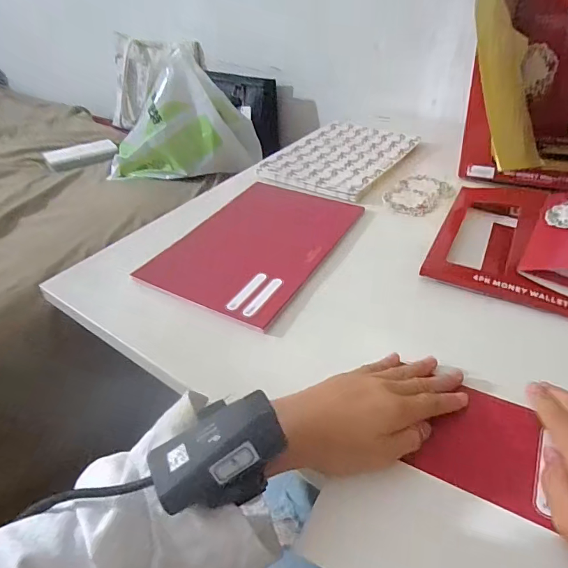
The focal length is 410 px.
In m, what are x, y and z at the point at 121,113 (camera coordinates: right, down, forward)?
(-0.478, -0.501, 1.208)

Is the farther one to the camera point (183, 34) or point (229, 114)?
point (183, 34)

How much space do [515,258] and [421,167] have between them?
27.0 cm

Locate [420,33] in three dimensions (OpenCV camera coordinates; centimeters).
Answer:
(26.8, -49.2, 80.9)

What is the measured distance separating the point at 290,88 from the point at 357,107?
0.597 feet

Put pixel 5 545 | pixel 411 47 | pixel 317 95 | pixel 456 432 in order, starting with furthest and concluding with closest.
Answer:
pixel 317 95, pixel 411 47, pixel 456 432, pixel 5 545

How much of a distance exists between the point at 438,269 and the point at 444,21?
60.0 centimetres

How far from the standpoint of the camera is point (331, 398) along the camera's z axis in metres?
0.275

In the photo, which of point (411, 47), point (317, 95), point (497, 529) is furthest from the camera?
point (317, 95)

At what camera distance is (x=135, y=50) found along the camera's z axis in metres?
1.139

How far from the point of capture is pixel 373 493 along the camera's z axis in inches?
10.49

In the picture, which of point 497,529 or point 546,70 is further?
point 546,70

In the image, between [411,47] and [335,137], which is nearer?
[335,137]

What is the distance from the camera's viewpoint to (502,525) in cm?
25.4

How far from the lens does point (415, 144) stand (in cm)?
70.9

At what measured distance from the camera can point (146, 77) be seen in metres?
1.143

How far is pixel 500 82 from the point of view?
49.8 centimetres

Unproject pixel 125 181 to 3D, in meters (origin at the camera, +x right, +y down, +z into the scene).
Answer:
(-0.348, -0.226, 0.902)

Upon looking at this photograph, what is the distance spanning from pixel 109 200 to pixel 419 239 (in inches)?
23.81

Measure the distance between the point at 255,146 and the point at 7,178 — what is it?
0.579m

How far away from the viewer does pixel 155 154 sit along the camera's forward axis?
85.4 centimetres

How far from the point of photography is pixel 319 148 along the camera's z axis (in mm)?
711

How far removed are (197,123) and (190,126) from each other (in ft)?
0.052
